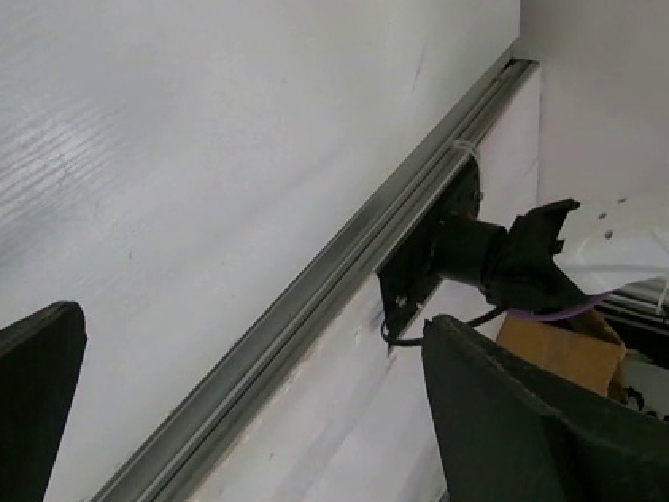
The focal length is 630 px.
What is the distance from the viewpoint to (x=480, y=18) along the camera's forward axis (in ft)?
1.988

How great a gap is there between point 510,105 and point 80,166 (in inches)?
21.78

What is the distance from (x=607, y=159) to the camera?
80.0 centimetres

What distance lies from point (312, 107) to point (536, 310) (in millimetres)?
269

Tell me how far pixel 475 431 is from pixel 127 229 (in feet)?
0.770

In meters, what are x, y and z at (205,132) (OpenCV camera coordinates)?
(-0.070, -0.064, 0.334)

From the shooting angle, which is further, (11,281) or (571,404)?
(11,281)

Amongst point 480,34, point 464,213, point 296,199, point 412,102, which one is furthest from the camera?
point 464,213

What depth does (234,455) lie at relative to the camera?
424 millimetres

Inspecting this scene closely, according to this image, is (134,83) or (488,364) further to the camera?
(134,83)

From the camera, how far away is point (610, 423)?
8.3 centimetres

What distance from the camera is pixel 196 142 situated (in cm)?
33.0

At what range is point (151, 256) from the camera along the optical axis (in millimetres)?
322

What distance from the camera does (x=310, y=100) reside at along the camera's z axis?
16.06 inches

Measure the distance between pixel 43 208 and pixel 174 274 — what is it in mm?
93

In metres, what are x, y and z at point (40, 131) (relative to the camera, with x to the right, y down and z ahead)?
(-0.123, -0.050, 0.250)

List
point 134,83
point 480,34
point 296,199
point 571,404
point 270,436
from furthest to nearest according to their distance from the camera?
point 480,34 → point 270,436 → point 296,199 → point 134,83 → point 571,404

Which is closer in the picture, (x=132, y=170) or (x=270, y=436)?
(x=132, y=170)

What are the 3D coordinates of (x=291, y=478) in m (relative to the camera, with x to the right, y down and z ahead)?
(-0.035, 0.187, 0.509)

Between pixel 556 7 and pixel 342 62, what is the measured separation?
0.407 meters

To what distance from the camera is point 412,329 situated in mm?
644

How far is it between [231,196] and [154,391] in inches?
4.79

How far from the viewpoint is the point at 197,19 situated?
308 millimetres
